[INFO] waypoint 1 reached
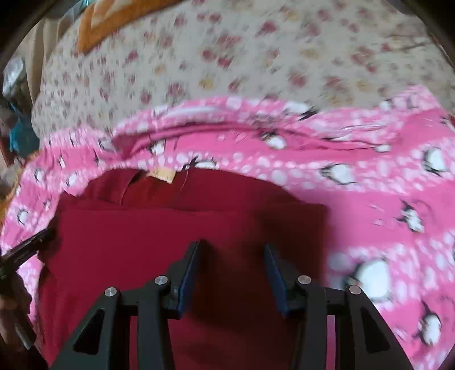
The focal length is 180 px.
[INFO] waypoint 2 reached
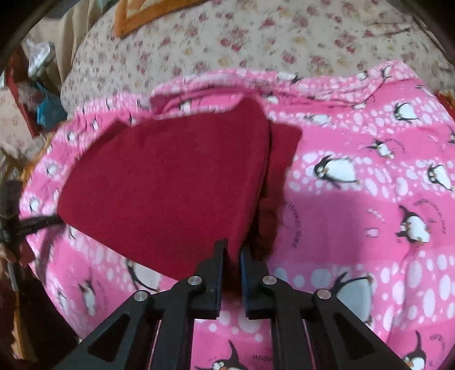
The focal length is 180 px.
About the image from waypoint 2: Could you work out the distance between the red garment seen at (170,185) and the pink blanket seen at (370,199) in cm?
They're about 21.2 cm apart.
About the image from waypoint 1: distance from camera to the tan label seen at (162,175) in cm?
Roughly 22.1 cm from the viewpoint.
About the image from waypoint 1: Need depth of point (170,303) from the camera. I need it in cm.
I'd say 6.6 cm.
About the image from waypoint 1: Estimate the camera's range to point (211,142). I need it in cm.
The camera is 23.9 cm from point (211,142).
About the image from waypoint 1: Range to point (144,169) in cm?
I'd estimate 25.0 cm.
